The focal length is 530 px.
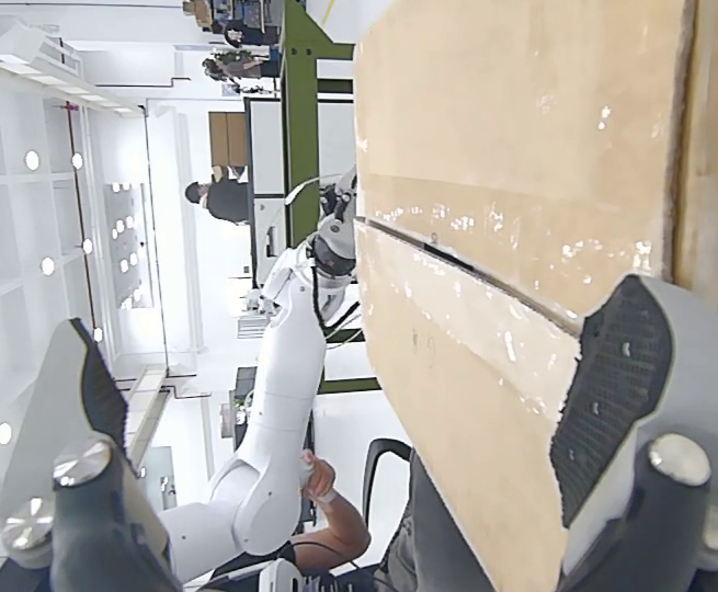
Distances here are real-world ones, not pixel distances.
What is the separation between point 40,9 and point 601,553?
22.613 feet

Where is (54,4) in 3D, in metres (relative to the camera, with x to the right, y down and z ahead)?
(-3.176, -3.008, 5.288)

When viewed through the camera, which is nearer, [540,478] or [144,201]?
[540,478]

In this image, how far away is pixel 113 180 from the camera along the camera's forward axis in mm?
6777

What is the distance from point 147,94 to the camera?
657.0 centimetres

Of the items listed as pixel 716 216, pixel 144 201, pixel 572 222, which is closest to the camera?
pixel 716 216

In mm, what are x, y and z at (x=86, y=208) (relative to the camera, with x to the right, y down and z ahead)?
(-3610, -1141, 6868)

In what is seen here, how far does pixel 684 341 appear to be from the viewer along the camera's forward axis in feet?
0.27

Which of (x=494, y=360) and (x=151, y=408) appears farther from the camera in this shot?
(x=151, y=408)

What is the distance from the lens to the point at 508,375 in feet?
0.56

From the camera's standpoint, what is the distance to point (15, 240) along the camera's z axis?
601.4 centimetres

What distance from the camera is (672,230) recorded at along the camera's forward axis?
94mm

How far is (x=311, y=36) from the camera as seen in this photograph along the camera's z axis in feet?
2.90

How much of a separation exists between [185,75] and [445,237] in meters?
7.04

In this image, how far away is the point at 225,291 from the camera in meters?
6.65

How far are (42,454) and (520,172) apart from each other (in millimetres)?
133

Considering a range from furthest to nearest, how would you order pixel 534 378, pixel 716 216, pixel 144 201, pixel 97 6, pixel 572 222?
pixel 144 201
pixel 97 6
pixel 534 378
pixel 572 222
pixel 716 216

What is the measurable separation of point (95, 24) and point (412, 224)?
6.47 metres

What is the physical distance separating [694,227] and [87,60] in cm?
784.6

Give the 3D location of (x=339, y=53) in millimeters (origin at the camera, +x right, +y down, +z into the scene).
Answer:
(-41, -422, 893)

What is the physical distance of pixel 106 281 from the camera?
6928mm

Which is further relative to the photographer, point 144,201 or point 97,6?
point 144,201
